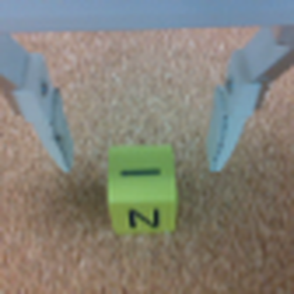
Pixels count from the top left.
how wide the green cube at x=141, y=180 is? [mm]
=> 32 millimeters
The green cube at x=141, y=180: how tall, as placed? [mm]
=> 36 millimeters
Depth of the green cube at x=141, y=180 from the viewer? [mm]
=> 181 millimeters
